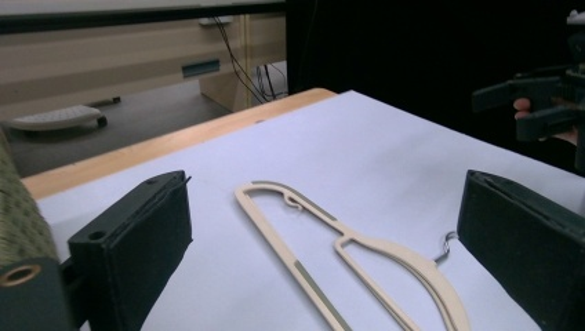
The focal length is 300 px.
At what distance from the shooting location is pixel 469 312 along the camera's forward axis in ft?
0.905

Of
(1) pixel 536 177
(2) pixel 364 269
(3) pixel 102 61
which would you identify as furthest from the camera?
(3) pixel 102 61

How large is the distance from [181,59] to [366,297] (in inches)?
57.69

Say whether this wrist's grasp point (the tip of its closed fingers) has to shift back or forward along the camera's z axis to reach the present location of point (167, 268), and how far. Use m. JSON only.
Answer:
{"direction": "back", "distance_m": 0.033}

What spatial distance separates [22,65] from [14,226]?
4.120ft

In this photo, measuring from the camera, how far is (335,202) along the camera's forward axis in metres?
0.393

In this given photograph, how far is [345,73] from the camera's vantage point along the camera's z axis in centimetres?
139.4

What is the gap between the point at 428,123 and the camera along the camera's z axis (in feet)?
1.951

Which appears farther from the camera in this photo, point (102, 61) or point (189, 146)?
point (102, 61)

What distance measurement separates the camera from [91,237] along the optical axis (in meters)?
0.061

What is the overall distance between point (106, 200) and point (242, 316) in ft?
0.776

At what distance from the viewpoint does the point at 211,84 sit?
201.7cm

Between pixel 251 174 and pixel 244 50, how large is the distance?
1.384 metres

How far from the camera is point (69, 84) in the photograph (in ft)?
3.947

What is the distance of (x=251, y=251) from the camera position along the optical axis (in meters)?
0.320

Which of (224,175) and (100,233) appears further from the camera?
(224,175)

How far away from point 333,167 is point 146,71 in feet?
4.115

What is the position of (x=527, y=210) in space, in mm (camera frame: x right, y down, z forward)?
(55, 11, 70)

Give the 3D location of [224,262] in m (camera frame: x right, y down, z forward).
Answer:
(-0.071, 0.100, 0.308)

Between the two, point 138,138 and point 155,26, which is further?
point 138,138

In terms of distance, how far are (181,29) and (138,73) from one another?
28.4cm

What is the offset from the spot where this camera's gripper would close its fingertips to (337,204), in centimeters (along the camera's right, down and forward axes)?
(4.8, 4.3, 27.5)

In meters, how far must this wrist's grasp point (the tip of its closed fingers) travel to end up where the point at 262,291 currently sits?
0.207

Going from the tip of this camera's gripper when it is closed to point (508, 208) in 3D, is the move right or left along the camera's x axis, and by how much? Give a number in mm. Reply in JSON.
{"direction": "right", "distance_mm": 45}

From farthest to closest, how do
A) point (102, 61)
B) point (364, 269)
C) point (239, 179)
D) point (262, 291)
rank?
point (102, 61), point (239, 179), point (364, 269), point (262, 291)

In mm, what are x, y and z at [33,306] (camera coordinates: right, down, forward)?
(-43, 23, 49)

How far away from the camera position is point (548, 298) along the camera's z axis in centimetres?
6.5
